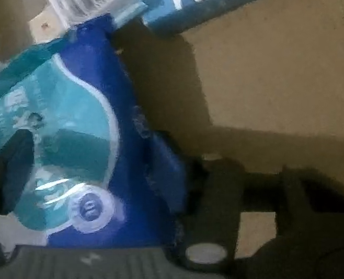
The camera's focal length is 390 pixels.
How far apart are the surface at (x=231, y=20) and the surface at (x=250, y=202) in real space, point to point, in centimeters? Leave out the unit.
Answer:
11.0
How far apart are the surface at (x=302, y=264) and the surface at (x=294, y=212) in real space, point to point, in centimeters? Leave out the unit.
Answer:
1.6
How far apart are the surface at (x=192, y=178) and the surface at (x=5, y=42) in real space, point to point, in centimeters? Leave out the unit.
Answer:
16.3
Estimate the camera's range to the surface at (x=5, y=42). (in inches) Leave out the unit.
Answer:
8.2
